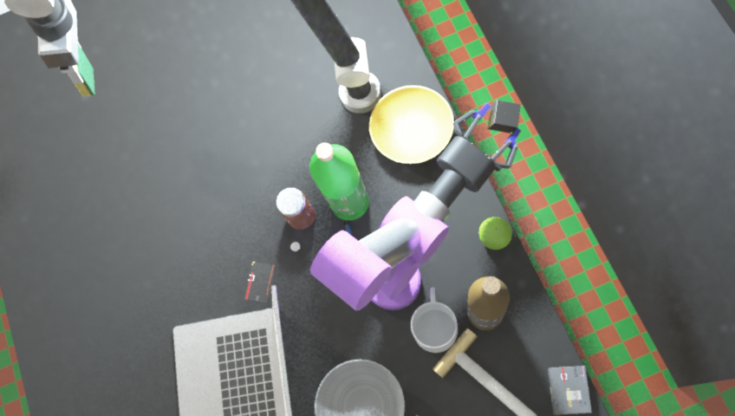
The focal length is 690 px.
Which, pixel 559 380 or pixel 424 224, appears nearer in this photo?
pixel 424 224

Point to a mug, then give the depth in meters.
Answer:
(434,326), 1.457 meters

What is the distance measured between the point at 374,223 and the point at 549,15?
0.68 metres

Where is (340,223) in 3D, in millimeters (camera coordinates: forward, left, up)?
(1555, 61, -34)

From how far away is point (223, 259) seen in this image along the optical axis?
1.56 metres

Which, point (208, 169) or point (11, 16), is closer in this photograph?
point (208, 169)

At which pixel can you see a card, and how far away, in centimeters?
(259, 282), 153.8 centimeters

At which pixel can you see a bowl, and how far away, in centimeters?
[411, 124], 160.0 centimeters

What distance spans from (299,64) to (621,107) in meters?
0.75

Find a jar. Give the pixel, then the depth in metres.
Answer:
[295,208], 1.457 metres

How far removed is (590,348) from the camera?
78.56 inches

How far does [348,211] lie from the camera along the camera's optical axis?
1495 mm

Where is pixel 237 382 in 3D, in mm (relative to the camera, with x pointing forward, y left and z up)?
(1467, 275, -370)

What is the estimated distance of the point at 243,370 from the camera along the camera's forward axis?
57.95 inches

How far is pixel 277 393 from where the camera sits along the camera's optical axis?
57.07 inches

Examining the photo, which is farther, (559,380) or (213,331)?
(213,331)

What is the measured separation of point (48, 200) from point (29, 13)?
62.9 centimetres

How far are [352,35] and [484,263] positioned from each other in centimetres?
64.9

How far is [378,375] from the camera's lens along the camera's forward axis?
1.42m

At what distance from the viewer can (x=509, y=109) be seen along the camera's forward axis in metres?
1.36

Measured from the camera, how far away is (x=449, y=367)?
55.55 inches
